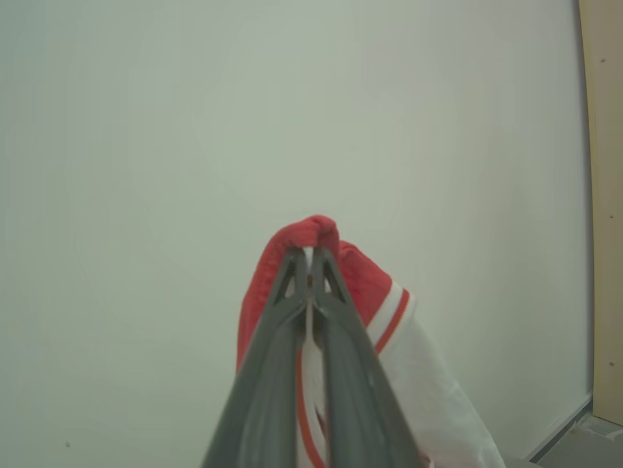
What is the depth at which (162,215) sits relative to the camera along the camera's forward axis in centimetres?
39.2

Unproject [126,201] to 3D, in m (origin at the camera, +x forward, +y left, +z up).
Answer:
(0.372, 0.227, 0.041)

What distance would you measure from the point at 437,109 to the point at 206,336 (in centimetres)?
57.7

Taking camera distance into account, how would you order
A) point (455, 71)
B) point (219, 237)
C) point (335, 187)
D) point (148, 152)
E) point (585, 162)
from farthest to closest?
1. point (585, 162)
2. point (455, 71)
3. point (335, 187)
4. point (219, 237)
5. point (148, 152)

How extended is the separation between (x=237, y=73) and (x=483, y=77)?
0.536 metres

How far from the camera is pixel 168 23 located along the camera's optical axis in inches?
15.16

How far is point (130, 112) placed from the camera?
0.369 m

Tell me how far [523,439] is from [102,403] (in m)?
1.011

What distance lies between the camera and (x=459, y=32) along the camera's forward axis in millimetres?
633

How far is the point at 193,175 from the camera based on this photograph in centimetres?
40.7

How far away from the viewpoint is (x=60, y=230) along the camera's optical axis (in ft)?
1.123

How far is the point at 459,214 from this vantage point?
0.649m

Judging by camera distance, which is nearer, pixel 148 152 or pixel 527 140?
pixel 148 152

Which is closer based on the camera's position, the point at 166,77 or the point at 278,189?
the point at 166,77

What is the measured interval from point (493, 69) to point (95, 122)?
2.497ft

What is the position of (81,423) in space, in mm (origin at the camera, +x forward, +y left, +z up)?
(361, 294, -242)

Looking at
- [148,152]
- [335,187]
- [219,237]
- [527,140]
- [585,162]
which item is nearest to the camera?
[148,152]

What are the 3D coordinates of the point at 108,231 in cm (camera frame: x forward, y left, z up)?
(36.4, 24.8, 0.3)

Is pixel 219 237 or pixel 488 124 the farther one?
pixel 488 124

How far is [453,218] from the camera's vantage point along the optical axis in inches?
25.20

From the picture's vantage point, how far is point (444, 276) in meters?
0.626

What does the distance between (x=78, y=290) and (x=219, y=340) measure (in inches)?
7.60

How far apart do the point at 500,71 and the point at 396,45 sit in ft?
0.989
